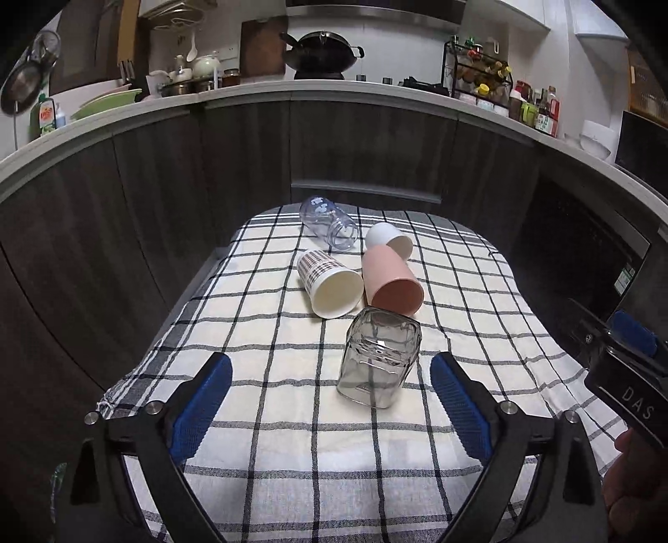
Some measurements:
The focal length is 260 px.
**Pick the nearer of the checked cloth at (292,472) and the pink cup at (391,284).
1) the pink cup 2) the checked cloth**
2

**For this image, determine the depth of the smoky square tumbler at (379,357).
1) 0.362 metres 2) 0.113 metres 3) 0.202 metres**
3

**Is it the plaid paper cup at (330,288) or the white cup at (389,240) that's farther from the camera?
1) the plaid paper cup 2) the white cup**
2

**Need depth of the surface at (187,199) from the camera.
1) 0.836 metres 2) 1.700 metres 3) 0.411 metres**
1

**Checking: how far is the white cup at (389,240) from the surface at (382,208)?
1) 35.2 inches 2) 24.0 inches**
2

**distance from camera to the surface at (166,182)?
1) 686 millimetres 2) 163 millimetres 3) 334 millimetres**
1

